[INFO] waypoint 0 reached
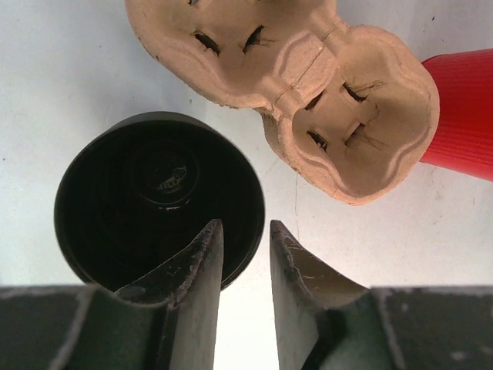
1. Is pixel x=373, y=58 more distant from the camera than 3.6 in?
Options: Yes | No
Yes
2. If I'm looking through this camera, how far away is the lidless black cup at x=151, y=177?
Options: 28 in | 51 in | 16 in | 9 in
9 in
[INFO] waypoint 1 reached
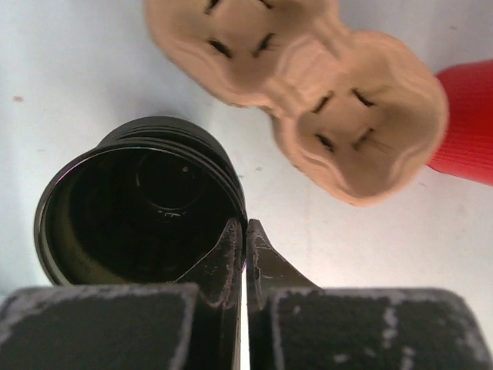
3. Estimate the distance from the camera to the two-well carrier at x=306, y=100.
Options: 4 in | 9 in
9 in
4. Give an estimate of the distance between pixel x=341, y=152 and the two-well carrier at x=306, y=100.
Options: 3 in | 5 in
3 in
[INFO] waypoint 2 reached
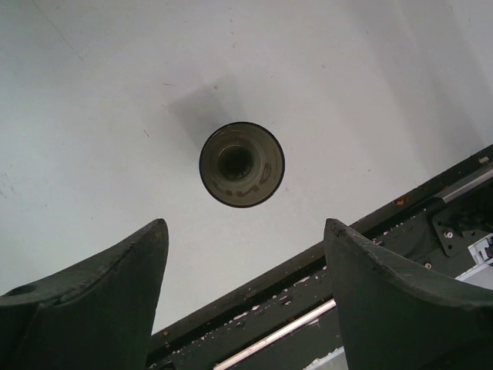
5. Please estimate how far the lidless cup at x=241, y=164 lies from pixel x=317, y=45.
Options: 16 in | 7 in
7 in
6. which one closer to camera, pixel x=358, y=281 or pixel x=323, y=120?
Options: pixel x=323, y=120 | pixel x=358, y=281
pixel x=358, y=281
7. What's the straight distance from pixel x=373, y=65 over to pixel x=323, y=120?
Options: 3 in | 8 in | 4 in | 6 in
4 in
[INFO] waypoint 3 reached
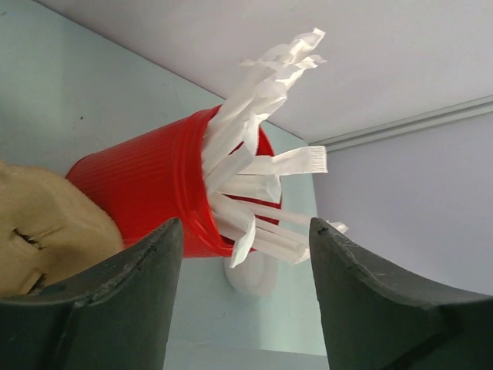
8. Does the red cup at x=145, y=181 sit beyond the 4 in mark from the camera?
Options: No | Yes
Yes
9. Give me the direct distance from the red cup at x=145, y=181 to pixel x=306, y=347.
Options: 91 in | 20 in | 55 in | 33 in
20 in
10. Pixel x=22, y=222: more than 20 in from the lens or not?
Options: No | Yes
No
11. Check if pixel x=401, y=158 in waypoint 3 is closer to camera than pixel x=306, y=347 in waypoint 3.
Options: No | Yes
No
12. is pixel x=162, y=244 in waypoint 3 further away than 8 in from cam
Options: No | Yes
No
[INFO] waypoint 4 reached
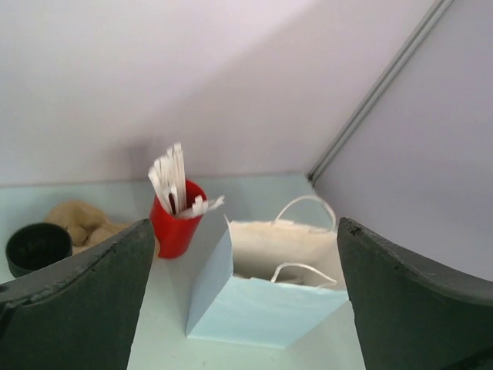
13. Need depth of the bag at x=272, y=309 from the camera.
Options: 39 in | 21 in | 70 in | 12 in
21 in
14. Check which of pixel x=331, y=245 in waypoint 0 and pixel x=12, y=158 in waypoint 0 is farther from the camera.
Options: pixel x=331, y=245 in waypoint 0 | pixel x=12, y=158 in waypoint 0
pixel x=331, y=245 in waypoint 0
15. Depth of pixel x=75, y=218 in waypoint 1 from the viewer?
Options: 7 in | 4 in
7 in
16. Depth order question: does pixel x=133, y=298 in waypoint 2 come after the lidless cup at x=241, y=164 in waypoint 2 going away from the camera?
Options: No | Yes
No
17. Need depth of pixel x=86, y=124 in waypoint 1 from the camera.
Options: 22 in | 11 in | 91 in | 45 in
11 in
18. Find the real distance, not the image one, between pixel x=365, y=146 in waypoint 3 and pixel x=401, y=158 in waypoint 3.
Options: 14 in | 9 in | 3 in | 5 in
3 in
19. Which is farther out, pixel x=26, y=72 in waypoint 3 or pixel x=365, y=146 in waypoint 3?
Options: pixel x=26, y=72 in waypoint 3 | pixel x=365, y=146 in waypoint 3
pixel x=365, y=146 in waypoint 3
